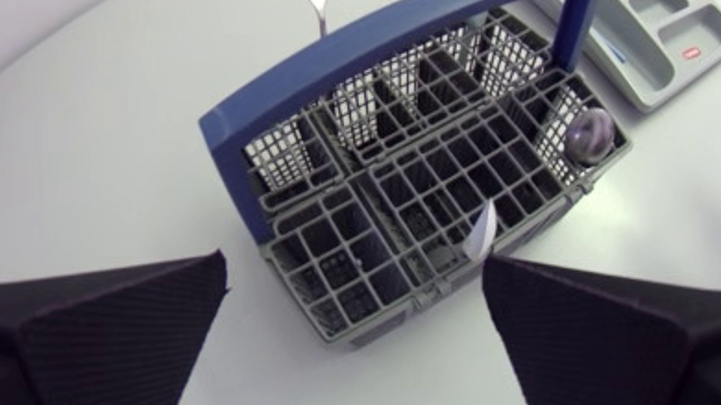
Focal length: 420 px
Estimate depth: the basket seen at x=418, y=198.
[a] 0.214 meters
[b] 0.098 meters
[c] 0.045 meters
a

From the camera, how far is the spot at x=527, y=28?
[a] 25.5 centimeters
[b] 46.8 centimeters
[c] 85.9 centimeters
a

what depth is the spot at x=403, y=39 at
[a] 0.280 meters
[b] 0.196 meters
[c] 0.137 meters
c

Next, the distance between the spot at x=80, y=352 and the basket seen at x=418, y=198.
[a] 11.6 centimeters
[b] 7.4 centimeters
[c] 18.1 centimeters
c

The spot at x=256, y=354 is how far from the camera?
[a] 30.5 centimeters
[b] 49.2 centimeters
a

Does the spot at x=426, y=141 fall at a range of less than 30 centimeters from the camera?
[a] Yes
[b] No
a

